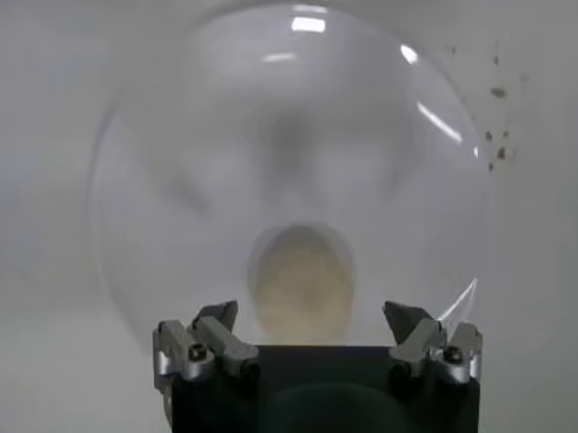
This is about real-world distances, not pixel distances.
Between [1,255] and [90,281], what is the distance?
6.7 cm

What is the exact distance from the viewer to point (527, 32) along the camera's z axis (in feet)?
1.13

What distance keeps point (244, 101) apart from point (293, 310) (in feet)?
0.57

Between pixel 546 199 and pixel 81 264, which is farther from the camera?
pixel 546 199

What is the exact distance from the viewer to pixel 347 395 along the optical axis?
133 millimetres

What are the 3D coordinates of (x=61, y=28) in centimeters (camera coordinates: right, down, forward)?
(-17.6, -14.5, 29.8)

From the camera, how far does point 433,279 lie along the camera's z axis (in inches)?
13.23

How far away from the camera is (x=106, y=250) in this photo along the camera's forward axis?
0.972 ft

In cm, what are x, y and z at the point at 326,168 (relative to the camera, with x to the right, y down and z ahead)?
(3.2, -4.0, 32.3)

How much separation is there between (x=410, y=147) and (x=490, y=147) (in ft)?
0.26

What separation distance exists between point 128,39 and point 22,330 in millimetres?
239

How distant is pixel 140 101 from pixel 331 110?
0.495 feet

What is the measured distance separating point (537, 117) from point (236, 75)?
0.28 meters

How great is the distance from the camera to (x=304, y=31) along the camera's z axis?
30.3 centimetres

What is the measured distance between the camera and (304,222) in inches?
12.60

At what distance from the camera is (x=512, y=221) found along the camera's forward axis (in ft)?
1.14

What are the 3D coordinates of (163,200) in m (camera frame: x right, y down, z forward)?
(-0.099, -0.012, 0.304)

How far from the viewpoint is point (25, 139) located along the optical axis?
29.4 centimetres

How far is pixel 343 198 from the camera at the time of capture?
32.5cm

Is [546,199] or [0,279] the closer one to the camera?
[0,279]
